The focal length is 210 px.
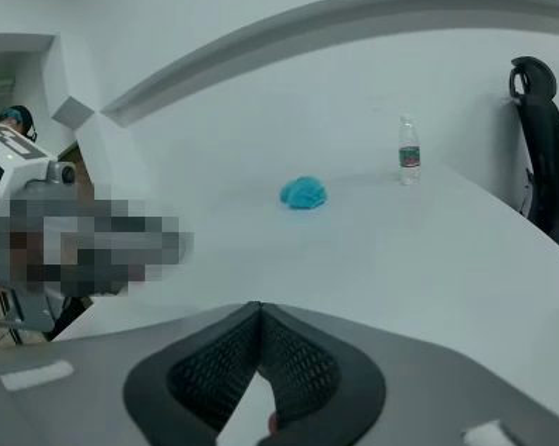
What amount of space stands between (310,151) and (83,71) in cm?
156.9

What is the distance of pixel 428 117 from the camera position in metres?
0.78

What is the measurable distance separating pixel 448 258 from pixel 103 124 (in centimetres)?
180.3

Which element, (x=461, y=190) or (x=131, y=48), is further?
(x=131, y=48)

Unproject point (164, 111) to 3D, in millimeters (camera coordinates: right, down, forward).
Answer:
(-684, -657, 1060)

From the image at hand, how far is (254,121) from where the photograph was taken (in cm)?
97.4

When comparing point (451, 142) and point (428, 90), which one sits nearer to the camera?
point (428, 90)

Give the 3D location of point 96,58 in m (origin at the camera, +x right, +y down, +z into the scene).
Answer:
(-1.184, -1.057, 0.859)

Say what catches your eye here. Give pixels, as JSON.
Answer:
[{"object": "black office chair", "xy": [545, 151]}]

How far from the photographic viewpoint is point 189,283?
441 millimetres

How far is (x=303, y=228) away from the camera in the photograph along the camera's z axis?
1.837ft

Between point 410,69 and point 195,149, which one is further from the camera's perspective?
point 195,149

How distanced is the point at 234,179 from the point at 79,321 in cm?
94.5

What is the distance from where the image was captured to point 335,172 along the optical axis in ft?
3.24

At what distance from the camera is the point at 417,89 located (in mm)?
741

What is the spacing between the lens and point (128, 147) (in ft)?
4.08

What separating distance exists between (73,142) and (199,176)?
141.1 cm

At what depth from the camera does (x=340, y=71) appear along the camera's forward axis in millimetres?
785
